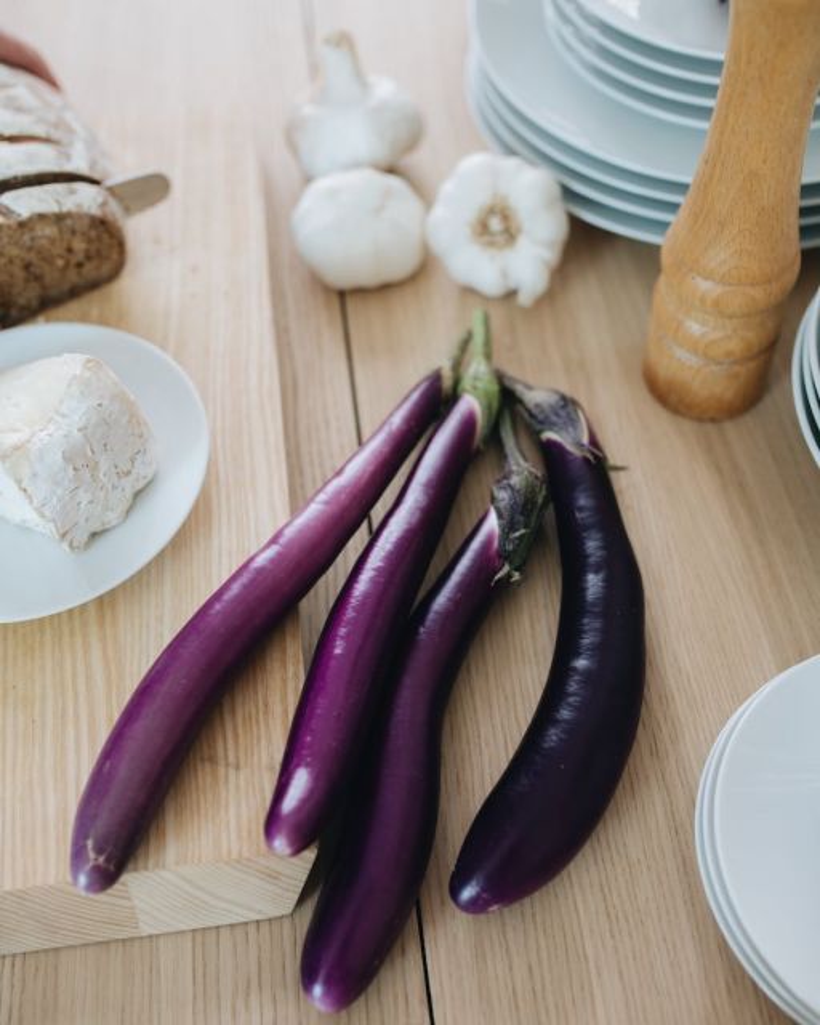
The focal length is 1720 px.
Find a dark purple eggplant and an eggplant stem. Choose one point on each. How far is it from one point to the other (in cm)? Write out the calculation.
Dark purple eggplant: at (412, 751), depth ≈ 59.6 cm
Eggplant stem: at (482, 375), depth ≈ 70.0 cm
Difference across the image ≈ 14.2 cm
Depth difference = 70.0 - 59.6 = 10.4 cm
Total distance = √(difference across the image² + depth difference²) = √(14.2² + 10.4²) = 17.6 cm
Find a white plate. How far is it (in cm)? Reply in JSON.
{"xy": [718, 880], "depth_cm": 56.9}
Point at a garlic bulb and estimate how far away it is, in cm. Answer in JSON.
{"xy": [498, 226], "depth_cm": 74.7}
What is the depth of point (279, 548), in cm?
63.2
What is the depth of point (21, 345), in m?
0.69
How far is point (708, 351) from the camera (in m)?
0.69
